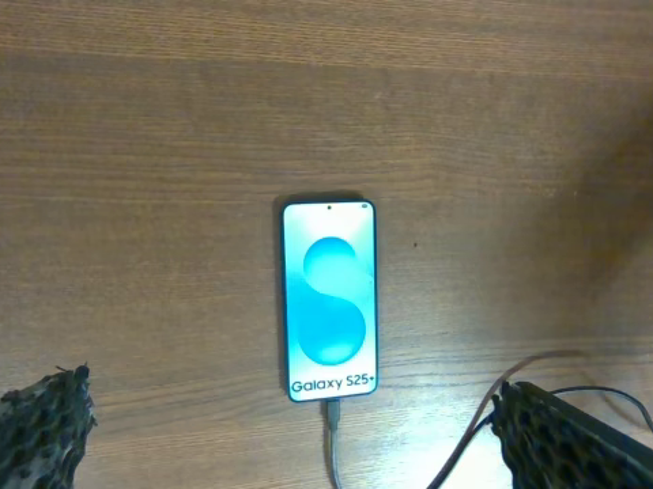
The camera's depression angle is 74°.
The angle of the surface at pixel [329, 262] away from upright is 88°.
